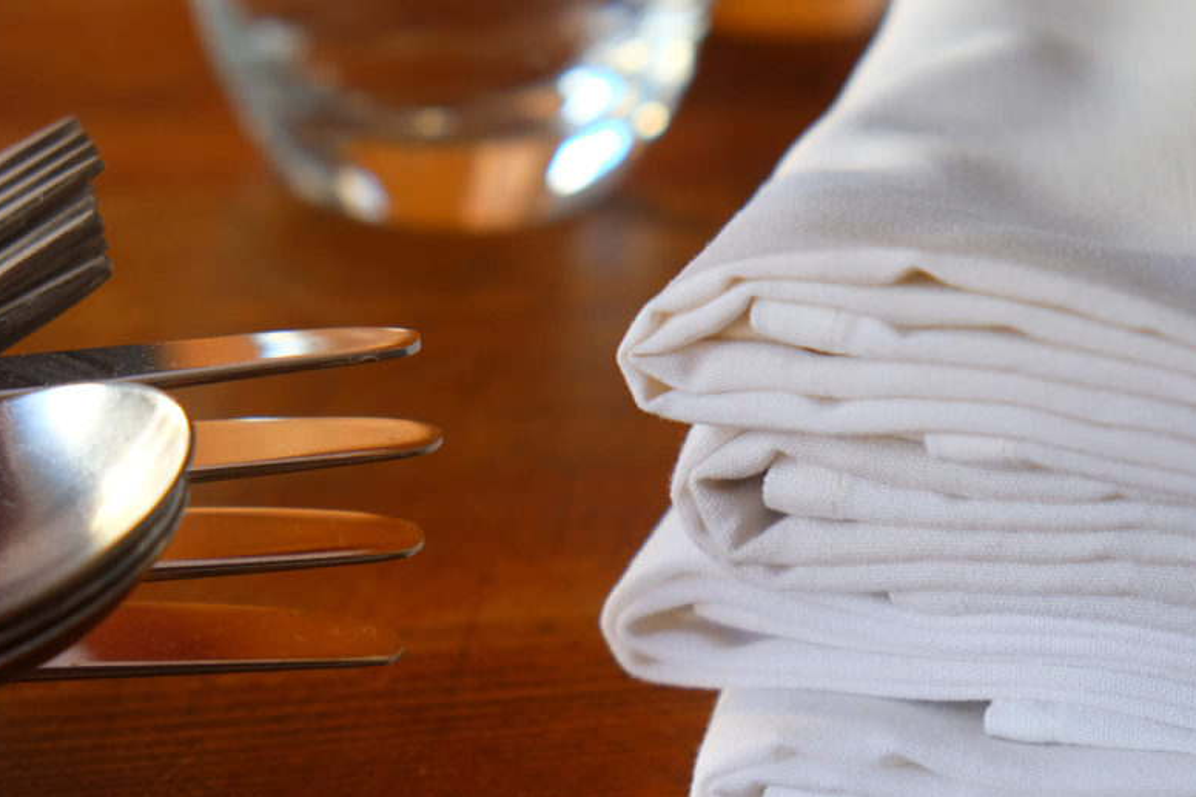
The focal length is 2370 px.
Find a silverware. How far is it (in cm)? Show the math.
Location: (279, 540)
Edges: (159, 555), (421, 534)
Size in pixels = √((421 - 159)² + (555 - 534)²) = 263 px
Physical size ≈ 6.0 cm
Depth = focal length × physical size / size in pixels = 2370 × 6.0 / 263 = 54.1 cm
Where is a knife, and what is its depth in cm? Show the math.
Location: (218, 642)
Edges: (22, 675), (398, 638)
Size in pixels = √((398 - 22)² + (675 - 638)²) = 378 px
Physical size ≈ 8.8 cm
Depth = focal length × physical size / size in pixels = 2370 × 8.8 / 378 = 55.2 cm
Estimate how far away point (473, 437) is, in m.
0.676
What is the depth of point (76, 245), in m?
0.557
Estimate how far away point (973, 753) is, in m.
0.509
